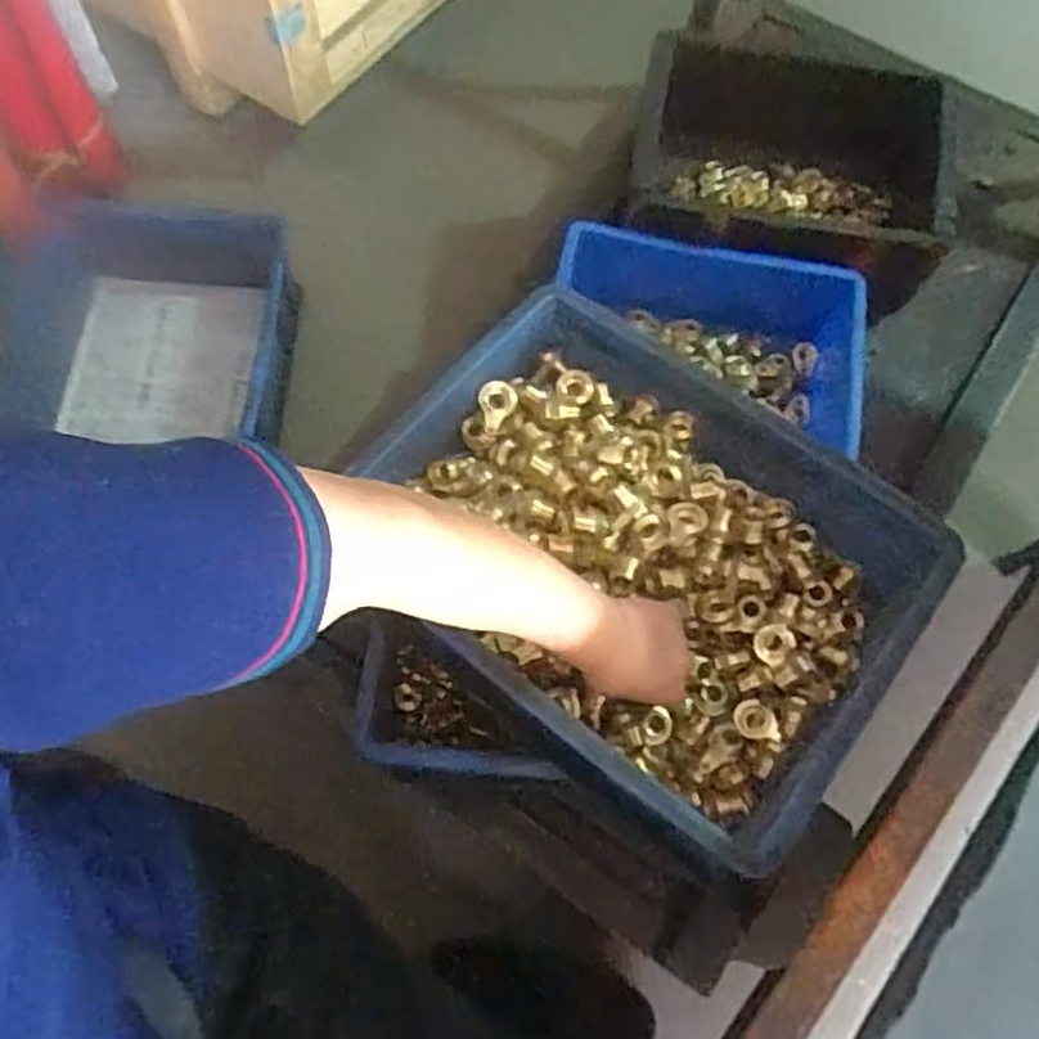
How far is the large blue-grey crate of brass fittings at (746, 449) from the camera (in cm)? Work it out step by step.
Edges: (371, 444), (856, 743)
Physical size ~ 46.0 cm
Size in the image = sqrt((856 - 371)**2 + (743 - 444)**2) = 570 px
Focal length ~ 840 px
Depth = focal length * physical size / size in the image = 840 * 46.0 / 570 = 67.8 cm
